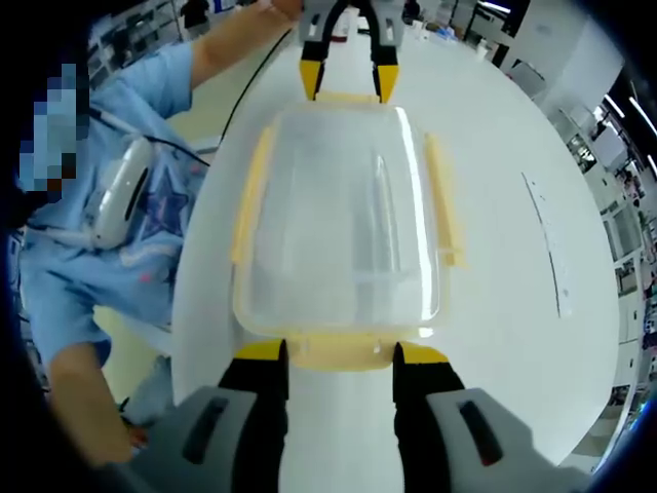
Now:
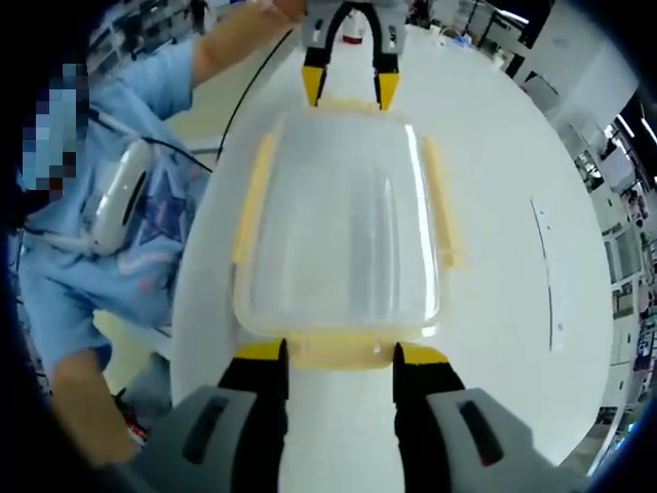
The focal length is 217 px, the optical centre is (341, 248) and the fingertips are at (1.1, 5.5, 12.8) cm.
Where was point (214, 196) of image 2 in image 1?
[211, 194]
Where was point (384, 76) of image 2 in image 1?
[383, 68]
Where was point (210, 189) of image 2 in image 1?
[207, 186]
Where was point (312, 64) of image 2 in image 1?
[310, 58]
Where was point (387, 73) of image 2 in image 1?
[386, 65]
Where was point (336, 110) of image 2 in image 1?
[334, 104]
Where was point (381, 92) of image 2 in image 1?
[380, 85]
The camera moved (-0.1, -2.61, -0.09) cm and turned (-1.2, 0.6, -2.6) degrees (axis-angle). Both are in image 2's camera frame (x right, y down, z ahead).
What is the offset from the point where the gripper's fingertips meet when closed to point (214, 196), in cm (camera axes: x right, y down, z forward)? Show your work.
Match in image 1: (211, 194)
Lens distortion: too large to triangulate
Depth by eye ~ 23.7 cm
Right of the camera ~ -16.3 cm
Down from the camera ~ -6.6 cm
From the fingertips = (right, down, depth) - fingertips = (-16.3, -6.6, 23.7) - (1.1, 5.5, 12.8) = (-17.4, -12.1, 10.9) cm
Between the fingers? no
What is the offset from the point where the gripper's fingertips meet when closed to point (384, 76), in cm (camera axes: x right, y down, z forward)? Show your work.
Match in image 1: (383, 68)
Lens distortion: too large to triangulate
Depth by eye ~ 14.7 cm
Right of the camera ~ 3.9 cm
Down from the camera ~ -15.5 cm
From the fingertips = (right, down, depth) - fingertips = (3.9, -15.5, 14.7) - (1.1, 5.5, 12.8) = (2.8, -21.0, 1.9) cm
Between the fingers? no
